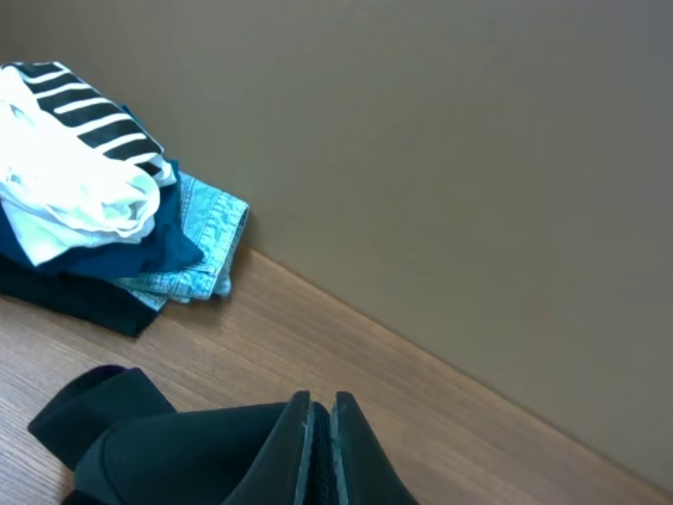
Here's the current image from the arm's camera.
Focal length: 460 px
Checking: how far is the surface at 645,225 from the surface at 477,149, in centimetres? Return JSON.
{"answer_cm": 19.7}
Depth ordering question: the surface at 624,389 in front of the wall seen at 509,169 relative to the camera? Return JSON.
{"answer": false}
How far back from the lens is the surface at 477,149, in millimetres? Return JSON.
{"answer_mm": 500}
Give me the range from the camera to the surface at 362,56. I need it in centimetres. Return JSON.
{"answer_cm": 48.4}
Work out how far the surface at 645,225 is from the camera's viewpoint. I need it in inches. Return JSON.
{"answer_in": 19.4}
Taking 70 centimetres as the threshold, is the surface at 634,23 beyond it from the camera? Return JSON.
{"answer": false}
